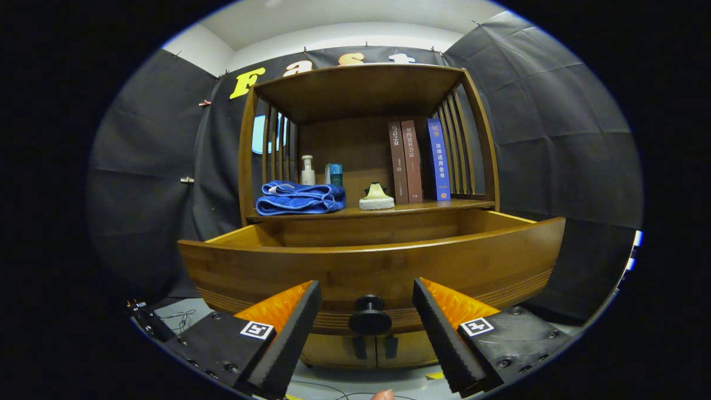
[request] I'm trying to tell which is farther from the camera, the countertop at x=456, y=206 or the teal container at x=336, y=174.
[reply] The teal container
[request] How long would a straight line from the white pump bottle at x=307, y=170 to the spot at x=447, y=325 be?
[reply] 57.0 centimeters
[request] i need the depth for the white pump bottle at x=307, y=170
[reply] 57.4 centimeters
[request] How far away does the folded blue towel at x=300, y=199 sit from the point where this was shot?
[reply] 37.1 centimeters
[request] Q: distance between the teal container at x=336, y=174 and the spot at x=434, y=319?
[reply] 51.6 centimeters
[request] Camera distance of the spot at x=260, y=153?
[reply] 98.3 centimeters
